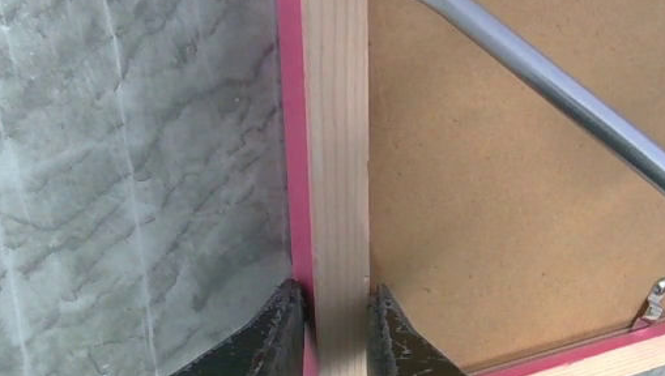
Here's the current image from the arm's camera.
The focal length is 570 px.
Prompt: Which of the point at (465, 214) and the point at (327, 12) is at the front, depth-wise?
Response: the point at (327, 12)

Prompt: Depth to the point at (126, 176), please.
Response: 13.1 cm

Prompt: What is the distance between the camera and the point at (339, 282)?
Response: 13.6 cm

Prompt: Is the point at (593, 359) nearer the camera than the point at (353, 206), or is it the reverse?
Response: the point at (353, 206)

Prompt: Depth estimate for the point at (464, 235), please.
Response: 15.6 cm

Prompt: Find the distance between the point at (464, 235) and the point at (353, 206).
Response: 4.1 cm

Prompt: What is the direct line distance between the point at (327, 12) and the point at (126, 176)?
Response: 5.8 cm

